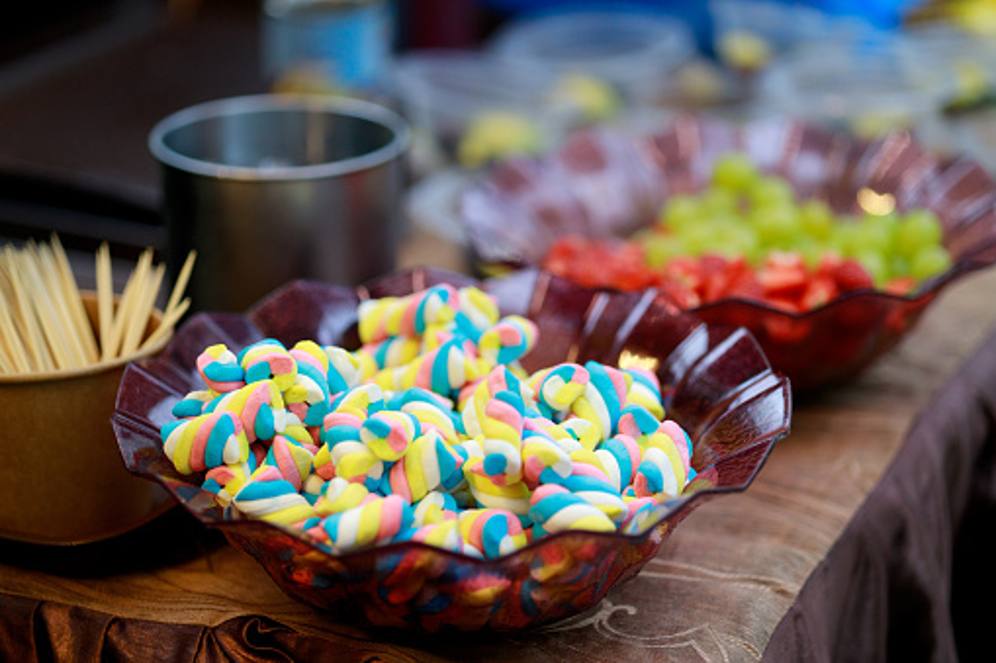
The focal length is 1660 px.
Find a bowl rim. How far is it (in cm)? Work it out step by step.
Location: (458, 556)
Endpoints: (118, 439), (781, 439)
Apparent span = 781 − 118 = 663 px
Actual span ≈ 24.5 cm
Depth = focal length × actual span / apparent span = 1660 × 24.5 / 663 = 61.3 cm
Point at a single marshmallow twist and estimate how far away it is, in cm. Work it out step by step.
Location: (406, 313)
Endpoints: (361, 325), (458, 302)
Apparent span = √((458 − 361)² + (325 − 302)²) = 100 px
Actual span ≈ 4.5 cm
Depth = focal length × actual span / apparent span = 1660 × 4.5 / 100 = 74.7 cm
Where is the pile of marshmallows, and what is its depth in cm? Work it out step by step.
Location: (427, 435)
Endpoints: (169, 423), (689, 446)
Apparent span = √((689 − 169)² + (446 − 423)²) = 521 px
Actual span ≈ 20.1 cm
Depth = focal length × actual span / apparent span = 1660 × 20.1 / 521 = 64.0 cm
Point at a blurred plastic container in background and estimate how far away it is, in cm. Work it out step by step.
Location: (601, 47)
Endpoints: (492, 40), (691, 55)
Apparent span = √((691 − 492)² + (55 − 40)²) = 200 px
Actual span ≈ 17.6 cm
Depth = focal length × actual span / apparent span = 1660 × 17.6 / 200 = 146.1 cm
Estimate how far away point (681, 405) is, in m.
0.729
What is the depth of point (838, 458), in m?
0.835
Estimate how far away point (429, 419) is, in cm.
65.4
